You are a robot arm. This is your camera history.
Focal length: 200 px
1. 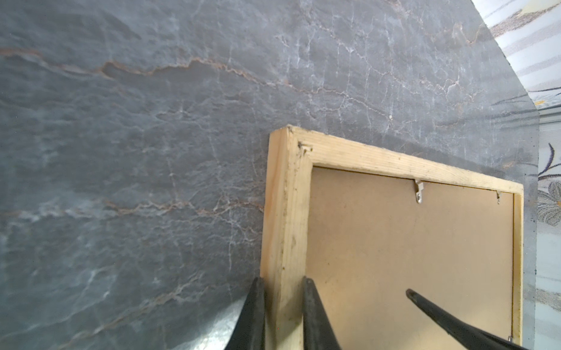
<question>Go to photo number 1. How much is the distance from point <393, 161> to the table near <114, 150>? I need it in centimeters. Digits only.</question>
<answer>14.9</answer>
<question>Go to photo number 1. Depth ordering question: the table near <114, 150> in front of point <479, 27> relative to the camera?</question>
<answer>yes</answer>
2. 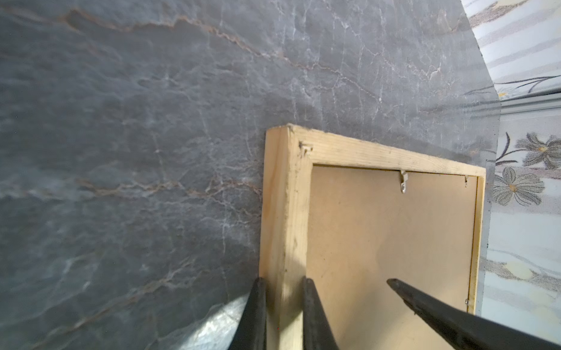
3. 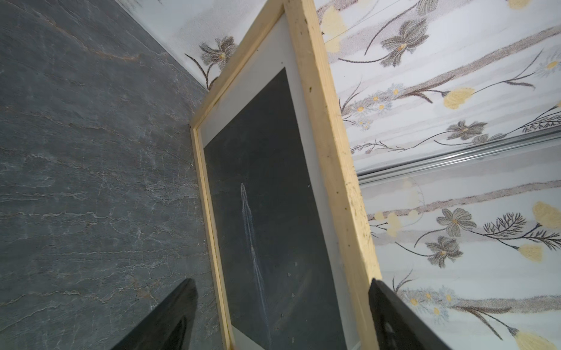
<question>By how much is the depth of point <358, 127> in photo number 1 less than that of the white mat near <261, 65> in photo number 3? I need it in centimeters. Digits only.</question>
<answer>8.3</answer>
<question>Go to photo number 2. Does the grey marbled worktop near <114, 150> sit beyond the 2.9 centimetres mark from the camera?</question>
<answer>yes</answer>
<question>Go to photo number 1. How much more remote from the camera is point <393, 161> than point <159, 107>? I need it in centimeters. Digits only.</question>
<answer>5.1</answer>
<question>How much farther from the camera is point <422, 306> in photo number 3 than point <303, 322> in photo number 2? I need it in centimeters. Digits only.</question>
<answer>58.1</answer>
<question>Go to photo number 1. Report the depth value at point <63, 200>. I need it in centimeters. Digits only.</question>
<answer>7.0</answer>
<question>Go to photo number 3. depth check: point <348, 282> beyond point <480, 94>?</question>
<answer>no</answer>
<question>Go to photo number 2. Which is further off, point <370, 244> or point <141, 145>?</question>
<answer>point <370, 244></answer>
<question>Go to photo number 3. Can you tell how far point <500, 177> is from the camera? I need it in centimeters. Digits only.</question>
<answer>66.9</answer>
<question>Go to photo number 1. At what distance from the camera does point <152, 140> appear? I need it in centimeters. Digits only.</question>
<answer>8.2</answer>
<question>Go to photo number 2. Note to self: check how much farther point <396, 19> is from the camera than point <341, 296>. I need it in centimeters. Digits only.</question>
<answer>4.4</answer>
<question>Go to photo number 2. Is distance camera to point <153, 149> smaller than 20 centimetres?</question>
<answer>yes</answer>
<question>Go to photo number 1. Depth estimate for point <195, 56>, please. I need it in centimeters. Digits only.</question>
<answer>9.0</answer>
